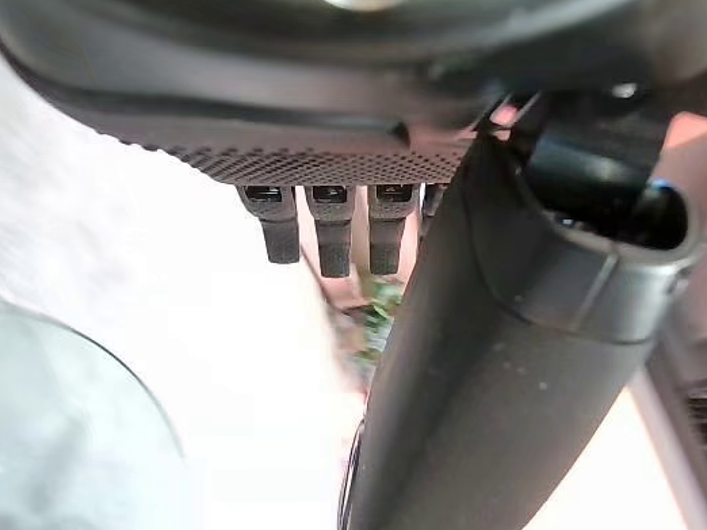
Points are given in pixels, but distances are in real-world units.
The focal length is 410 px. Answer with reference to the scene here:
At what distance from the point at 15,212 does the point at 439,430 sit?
933 mm

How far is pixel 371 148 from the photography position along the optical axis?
0.238ft

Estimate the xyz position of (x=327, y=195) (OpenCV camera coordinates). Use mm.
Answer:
(-9, -23, 140)

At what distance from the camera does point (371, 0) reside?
4.5 centimetres

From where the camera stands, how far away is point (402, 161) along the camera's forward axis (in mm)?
80

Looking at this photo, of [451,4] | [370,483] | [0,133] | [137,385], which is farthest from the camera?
[0,133]

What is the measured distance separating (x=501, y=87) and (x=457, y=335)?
0.032 meters

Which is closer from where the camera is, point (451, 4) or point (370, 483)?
point (451, 4)

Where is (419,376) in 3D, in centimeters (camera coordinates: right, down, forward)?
(1.0, 1.8, 6.3)

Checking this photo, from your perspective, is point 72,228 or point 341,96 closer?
point 341,96

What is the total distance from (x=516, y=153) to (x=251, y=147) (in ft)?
0.151

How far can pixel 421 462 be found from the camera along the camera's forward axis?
0.215ft

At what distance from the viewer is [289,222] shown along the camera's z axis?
0.518 ft

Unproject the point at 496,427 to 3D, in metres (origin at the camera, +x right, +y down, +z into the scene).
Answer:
(0.021, 0.024, 0.058)

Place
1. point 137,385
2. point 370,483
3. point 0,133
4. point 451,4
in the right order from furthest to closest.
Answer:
point 0,133, point 137,385, point 370,483, point 451,4

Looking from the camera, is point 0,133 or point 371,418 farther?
point 0,133

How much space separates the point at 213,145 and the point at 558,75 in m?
0.056

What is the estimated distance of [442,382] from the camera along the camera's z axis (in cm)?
6.0

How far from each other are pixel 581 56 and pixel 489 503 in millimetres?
66

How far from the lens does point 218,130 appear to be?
0.069 m

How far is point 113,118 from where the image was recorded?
63mm

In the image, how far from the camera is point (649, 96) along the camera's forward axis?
0.167ft

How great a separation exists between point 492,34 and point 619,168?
24 millimetres
